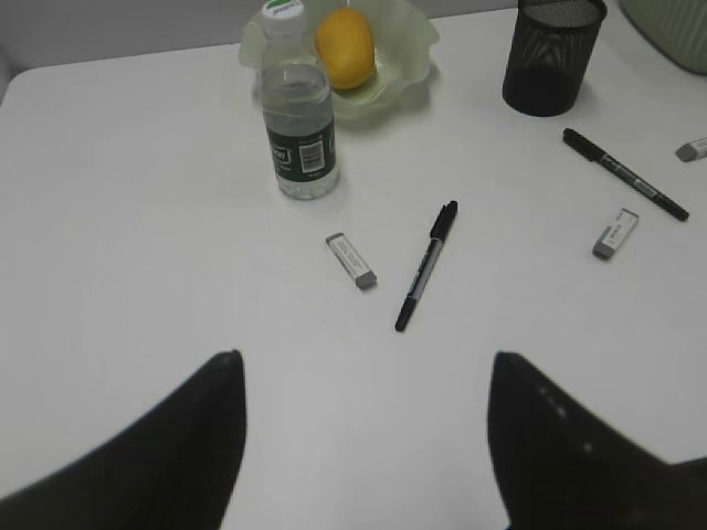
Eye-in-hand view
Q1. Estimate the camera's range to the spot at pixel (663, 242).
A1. Approximately 18 in.

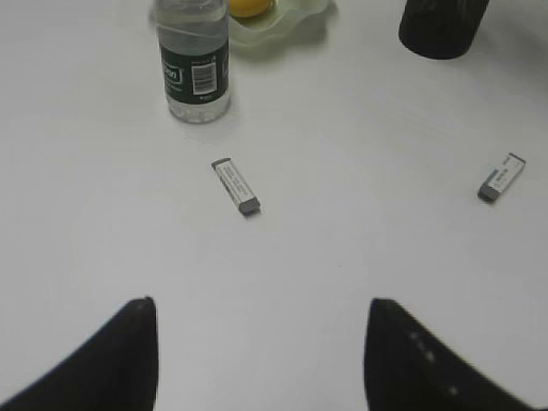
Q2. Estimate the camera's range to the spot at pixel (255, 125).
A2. Approximately 19 in.

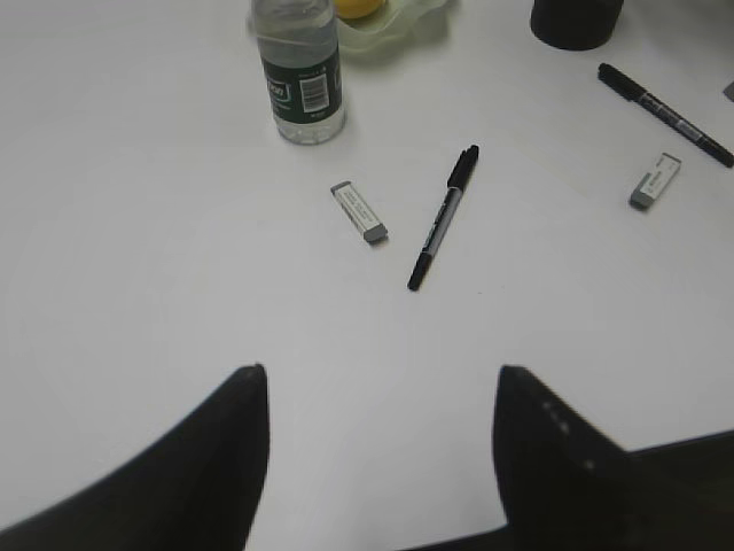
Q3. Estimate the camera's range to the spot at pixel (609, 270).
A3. Approximately 15 in.

